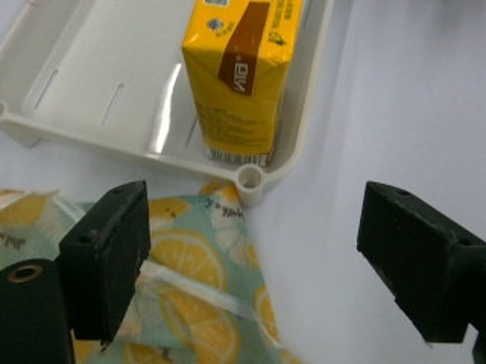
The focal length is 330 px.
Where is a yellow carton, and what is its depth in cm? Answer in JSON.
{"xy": [240, 32], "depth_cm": 12.0}
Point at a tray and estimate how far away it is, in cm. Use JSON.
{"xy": [84, 79], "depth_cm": 24.8}
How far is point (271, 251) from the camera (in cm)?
20.2
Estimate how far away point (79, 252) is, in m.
0.07
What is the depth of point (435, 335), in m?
0.07
